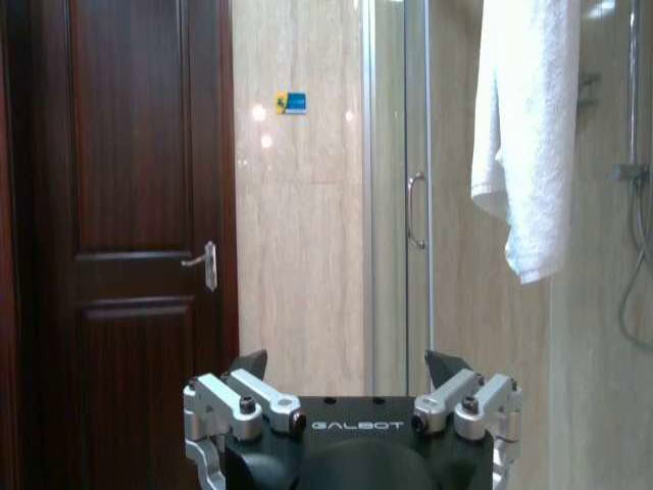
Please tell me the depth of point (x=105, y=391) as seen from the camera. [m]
1.336 m.
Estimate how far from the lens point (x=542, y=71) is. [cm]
59.4 cm.
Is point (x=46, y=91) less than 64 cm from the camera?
No.
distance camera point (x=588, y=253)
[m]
1.308 m.
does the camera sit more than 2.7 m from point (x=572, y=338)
No.
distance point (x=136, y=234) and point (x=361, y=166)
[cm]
94.4 cm.
